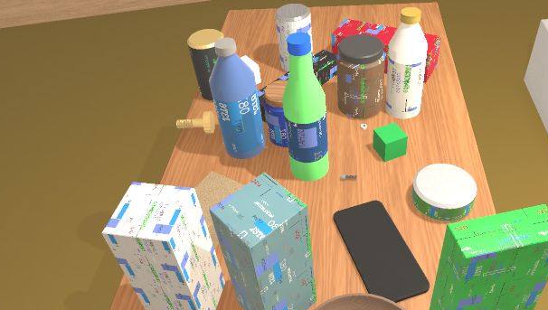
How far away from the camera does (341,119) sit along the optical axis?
2.736 feet

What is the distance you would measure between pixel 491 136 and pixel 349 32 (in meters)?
1.337

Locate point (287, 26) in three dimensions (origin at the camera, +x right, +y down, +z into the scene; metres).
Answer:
(0.024, -0.236, 0.877)

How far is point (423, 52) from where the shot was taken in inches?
28.95

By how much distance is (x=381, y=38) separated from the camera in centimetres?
89.3

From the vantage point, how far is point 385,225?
650 mm

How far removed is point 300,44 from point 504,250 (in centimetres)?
33.0

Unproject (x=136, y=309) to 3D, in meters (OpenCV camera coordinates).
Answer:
(-0.172, 0.194, 0.612)

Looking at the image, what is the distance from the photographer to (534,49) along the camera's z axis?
6.891 feet

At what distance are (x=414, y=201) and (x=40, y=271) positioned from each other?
1.546m

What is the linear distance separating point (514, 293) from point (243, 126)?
435 mm

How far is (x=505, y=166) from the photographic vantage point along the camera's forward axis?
1869 millimetres

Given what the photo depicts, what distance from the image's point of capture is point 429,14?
3.492 feet

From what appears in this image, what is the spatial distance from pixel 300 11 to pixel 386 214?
0.426 meters

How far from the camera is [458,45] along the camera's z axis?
2523 millimetres

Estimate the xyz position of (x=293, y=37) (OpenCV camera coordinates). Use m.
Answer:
(0.025, -0.149, 0.603)

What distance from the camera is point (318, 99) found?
0.644 meters

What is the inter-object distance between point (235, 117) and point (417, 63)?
0.972 feet
